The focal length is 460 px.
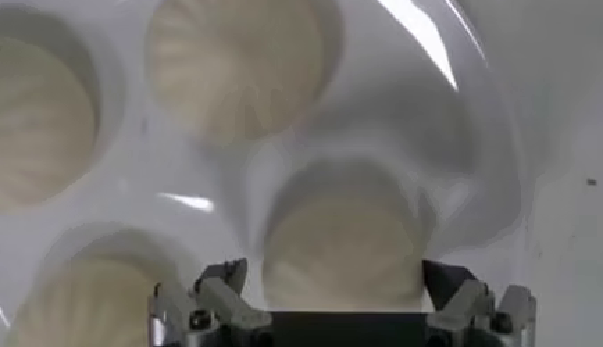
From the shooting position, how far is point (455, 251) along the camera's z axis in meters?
0.24

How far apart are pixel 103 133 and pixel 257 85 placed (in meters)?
0.09

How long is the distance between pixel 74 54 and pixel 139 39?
0.105 ft

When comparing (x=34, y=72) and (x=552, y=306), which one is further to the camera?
(x=552, y=306)

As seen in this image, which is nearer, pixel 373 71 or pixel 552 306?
pixel 373 71

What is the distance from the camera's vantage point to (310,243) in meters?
0.23

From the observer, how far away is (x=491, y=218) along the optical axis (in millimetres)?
228

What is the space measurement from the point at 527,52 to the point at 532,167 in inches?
2.40

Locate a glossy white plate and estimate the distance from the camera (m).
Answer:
[482,128], 0.216 m

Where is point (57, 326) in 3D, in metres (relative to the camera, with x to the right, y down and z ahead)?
(-0.107, 0.067, 0.204)

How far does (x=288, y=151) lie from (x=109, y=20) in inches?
4.24

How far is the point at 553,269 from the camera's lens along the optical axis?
9.83 inches

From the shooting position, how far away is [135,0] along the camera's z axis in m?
0.22

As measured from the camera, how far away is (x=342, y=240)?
0.745 ft

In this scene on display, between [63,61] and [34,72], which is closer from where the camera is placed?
[34,72]

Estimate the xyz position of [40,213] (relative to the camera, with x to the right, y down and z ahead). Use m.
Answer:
(-0.134, 0.020, 0.237)

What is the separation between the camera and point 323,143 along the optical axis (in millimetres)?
233

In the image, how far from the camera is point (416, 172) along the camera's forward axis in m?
0.23
